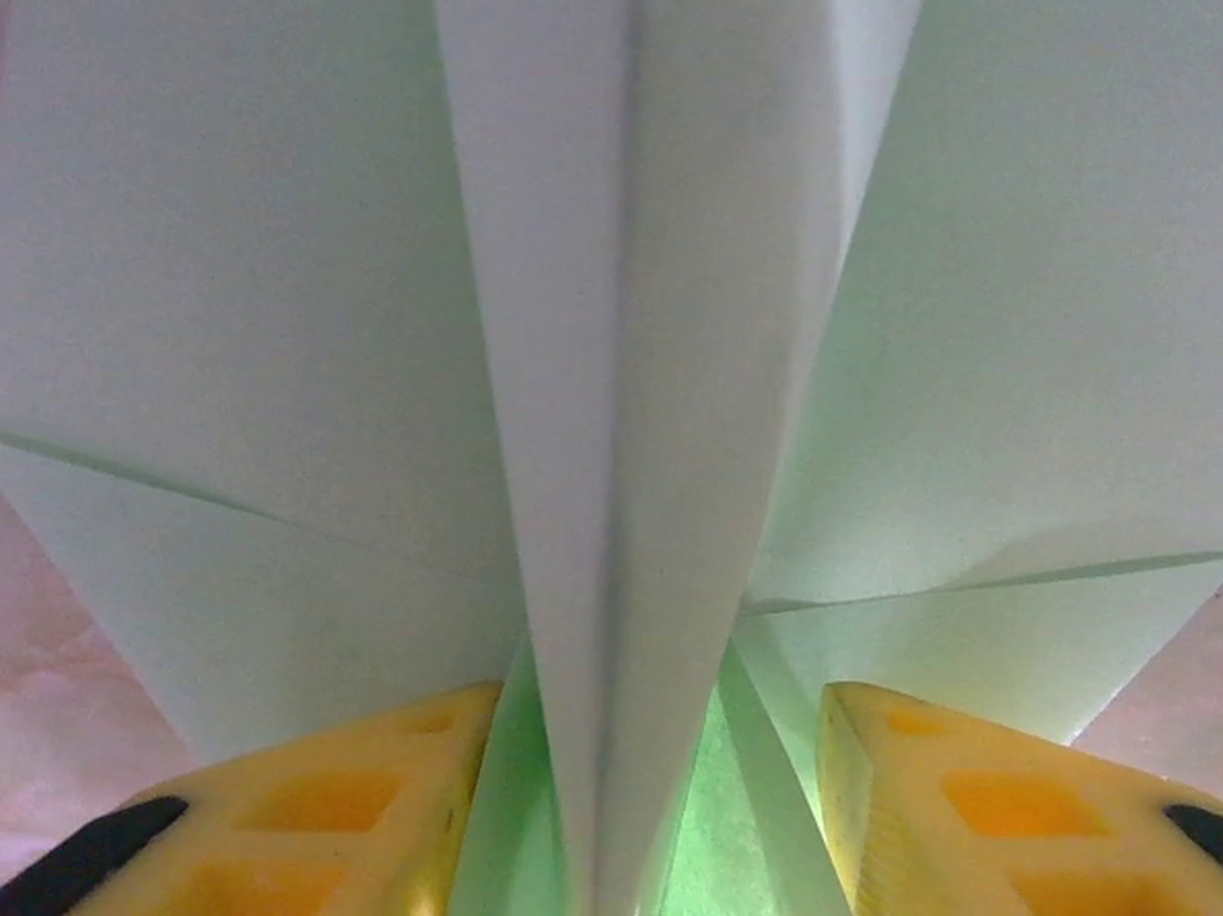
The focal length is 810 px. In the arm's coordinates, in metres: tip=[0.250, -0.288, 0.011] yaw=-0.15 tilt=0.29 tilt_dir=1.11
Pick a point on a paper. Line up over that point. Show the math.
Paper: pixel (268, 632)
Spot straight below the gripper: (668, 674)
Gap right in the picture ≈ -0.045 m
Gap up in the picture ≈ 0.007 m
Picture right, in the arm's axes = (cos(yaw), sin(yaw)) = (cos(-0.15), sin(-0.15)) = (0.989, -0.149)
Picture up, in the arm's axes = (-sin(yaw), cos(yaw)) = (0.149, 0.989)
Move = gap right × picture right + gap up × picture up = -0.045 × (0.989, -0.149) + 0.007 × (0.149, 0.989) = (-0.043, 0.014) m
Goal = tip + move = (0.250, -0.288) + (-0.043, 0.014) = (0.207, -0.274) m
Length of the move = √((-0.043)² + 0.014²) = 0.045 m
Already lined up (within 0.02 m)? 0.045 ≥ 0.02, so no
